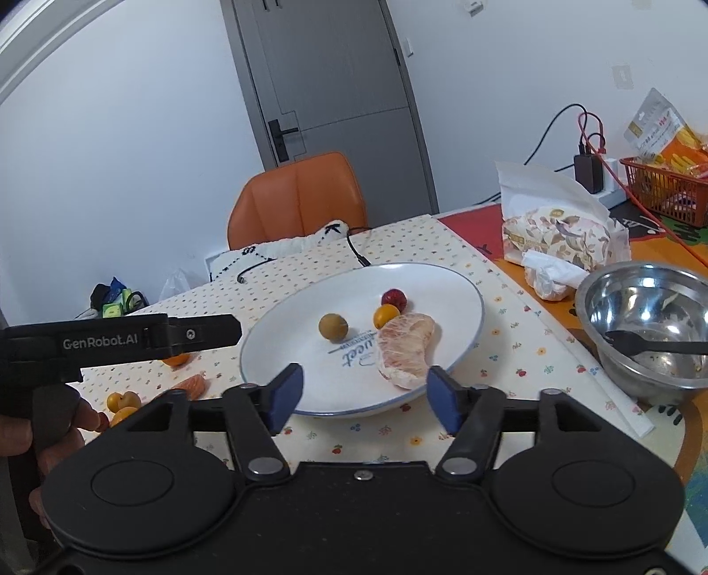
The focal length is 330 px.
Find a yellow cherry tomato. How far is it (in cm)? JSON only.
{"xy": [387, 312], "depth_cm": 29.8}
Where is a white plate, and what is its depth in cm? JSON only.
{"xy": [345, 384], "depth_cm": 25.5}
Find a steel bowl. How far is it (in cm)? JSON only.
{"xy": [637, 298], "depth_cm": 19.8}
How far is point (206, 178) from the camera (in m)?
1.583
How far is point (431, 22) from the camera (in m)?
1.047
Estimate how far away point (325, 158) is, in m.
0.943
